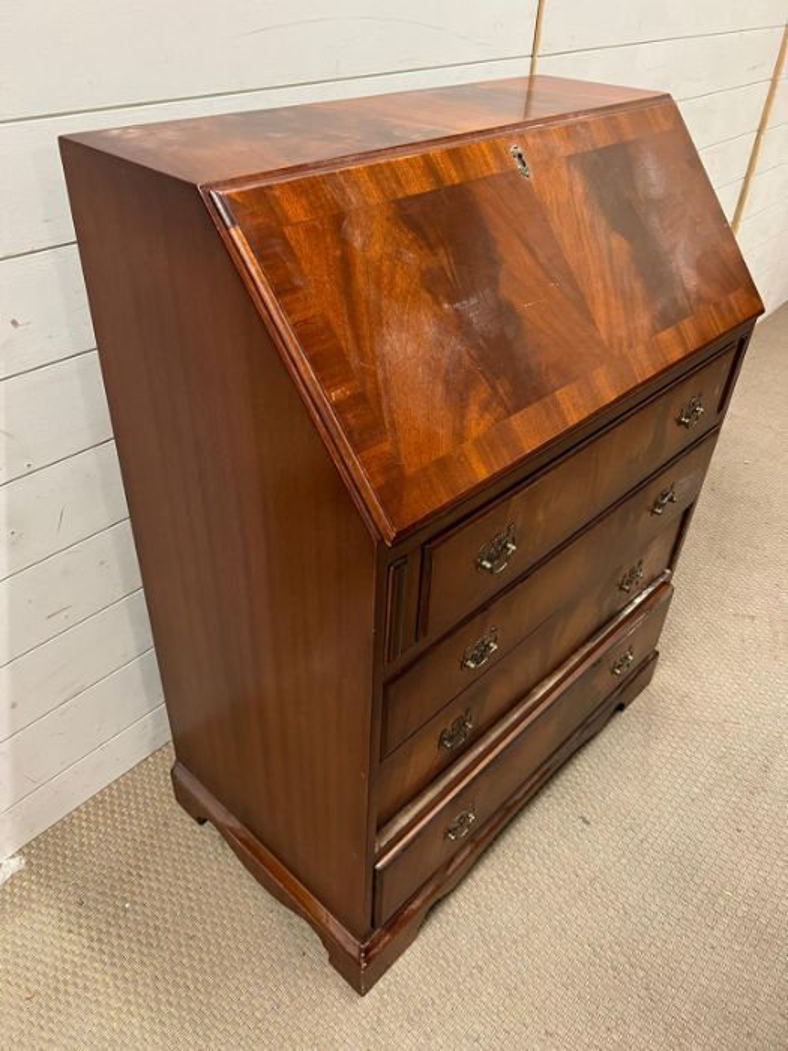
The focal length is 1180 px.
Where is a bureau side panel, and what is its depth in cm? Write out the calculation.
Pixel: (236, 532)
Edge pixels: (128, 165), (350, 928)
Span in the image = √((350 − 128)² + (928 − 165)²) = 795 px
Real span ≈ 95.3 cm
Distance = focal length × real span / span in the image = 1180 × 95.3 / 795 = 141.5 cm
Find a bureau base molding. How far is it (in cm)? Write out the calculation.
Pixel: (442, 885)
Edge pixels: (279, 898), (653, 673)
Span in the image = √((653 − 279)² + (898 − 673)²) = 436 px
Real span ≈ 64.7 cm
Distance = focal length × real span / span in the image = 1180 × 64.7 / 436 = 175.1 cm
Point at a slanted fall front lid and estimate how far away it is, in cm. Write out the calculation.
Pixel: (487, 290)
Edge pixels: (284, 349), (725, 222)
Span in the image = √((725 − 284)² + (349 − 222)²) = 459 px
Real span ≈ 52.6 cm
Distance = focal length × real span / span in the image = 1180 × 52.6 / 459 = 135.2 cm
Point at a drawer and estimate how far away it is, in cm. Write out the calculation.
Pixel: (517, 755)
Edge pixels: (375, 921), (670, 587)
Span in the image = √((670 − 375)² + (921 − 587)²) = 446 px
Real span ≈ 67.6 cm
Distance = focal length × real span / span in the image = 1180 × 67.6 / 446 = 178.9 cm
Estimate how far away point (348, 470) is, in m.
1.208
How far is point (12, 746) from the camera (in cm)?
179.0
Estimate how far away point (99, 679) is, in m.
1.875
